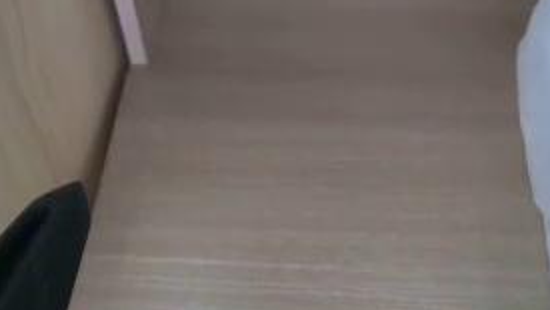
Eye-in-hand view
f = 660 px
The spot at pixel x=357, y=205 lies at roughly 49.6cm from the camera.
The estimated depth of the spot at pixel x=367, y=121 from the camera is 55.0cm.
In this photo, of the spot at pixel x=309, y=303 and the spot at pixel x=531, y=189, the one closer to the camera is the spot at pixel x=309, y=303.
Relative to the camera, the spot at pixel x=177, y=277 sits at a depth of 45.3cm.
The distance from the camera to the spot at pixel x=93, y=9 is 50.9cm.
